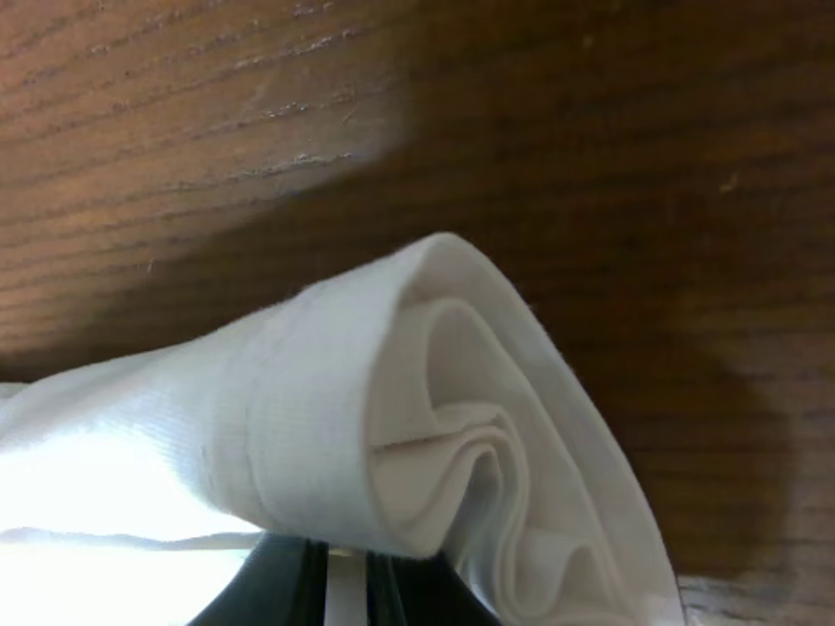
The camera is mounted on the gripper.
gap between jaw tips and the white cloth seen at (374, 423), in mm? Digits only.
44

